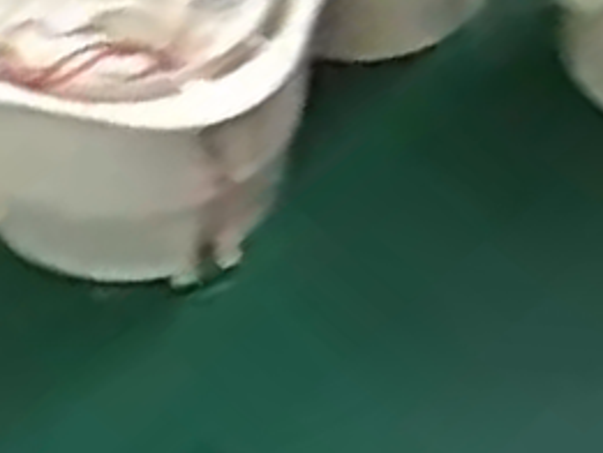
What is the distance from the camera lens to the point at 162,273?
62.7 centimetres

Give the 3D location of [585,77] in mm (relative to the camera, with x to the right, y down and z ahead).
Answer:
(105, -55, 671)

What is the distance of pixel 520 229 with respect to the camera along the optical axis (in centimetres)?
71.7

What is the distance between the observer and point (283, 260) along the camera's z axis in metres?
0.73

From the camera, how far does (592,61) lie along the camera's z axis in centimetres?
66.4

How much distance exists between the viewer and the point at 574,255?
0.72 m

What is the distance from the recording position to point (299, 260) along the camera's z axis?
0.73 meters

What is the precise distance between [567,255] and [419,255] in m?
0.06

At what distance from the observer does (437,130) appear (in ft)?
2.31

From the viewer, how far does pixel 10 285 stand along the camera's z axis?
0.63m

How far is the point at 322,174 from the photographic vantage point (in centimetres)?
71.9

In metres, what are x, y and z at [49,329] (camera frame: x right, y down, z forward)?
(-0.090, 0.037, 0.632)

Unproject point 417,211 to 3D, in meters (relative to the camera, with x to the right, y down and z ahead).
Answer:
(0.046, -0.006, 0.720)
